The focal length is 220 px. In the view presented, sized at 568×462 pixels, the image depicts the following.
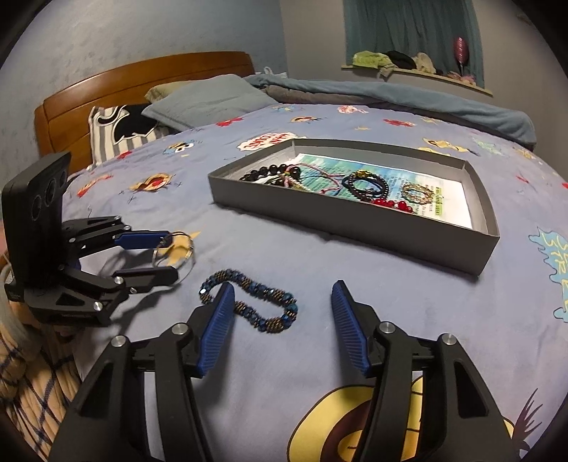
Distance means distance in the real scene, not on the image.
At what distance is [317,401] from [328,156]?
1.093 feet

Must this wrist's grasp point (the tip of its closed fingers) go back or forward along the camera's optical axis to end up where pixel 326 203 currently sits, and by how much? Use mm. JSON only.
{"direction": "forward", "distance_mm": 33}

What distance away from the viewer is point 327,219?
17.1 centimetres

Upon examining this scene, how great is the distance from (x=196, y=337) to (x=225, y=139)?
59.4 cm

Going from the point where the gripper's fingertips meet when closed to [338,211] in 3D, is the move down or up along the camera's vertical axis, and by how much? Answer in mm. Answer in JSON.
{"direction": "up", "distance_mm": 53}

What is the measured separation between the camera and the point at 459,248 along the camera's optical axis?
111mm

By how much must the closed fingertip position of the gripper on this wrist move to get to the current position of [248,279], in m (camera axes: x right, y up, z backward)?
(-0.024, 0.004, -0.020)

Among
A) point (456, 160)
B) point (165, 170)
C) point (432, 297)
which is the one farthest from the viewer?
point (165, 170)

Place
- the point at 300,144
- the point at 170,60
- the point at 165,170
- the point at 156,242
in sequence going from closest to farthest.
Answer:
the point at 156,242, the point at 300,144, the point at 165,170, the point at 170,60

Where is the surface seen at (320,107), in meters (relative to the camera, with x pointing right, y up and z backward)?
(0.192, 0.619, -0.937)

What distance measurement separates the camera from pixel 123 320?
143mm

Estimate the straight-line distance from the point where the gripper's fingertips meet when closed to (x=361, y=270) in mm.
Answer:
55

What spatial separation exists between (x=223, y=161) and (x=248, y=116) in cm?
57.9

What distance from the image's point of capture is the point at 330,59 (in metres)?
1.750

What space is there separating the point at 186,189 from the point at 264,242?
20.9 centimetres

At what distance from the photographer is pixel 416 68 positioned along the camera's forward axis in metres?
1.406

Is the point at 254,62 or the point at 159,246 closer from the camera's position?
the point at 159,246

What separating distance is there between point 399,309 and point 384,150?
24.9 centimetres

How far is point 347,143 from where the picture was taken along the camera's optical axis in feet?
1.014

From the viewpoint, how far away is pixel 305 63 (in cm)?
190.3

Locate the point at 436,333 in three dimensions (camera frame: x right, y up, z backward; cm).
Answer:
(8.9, -5.8, -9.2)

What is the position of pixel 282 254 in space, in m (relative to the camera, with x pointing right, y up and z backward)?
(0.001, -0.016, -0.167)

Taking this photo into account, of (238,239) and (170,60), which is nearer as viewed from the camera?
(238,239)

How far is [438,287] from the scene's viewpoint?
0.374ft

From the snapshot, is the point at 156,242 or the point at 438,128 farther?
the point at 438,128

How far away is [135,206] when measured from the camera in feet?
0.947

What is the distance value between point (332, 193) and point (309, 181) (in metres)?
0.047
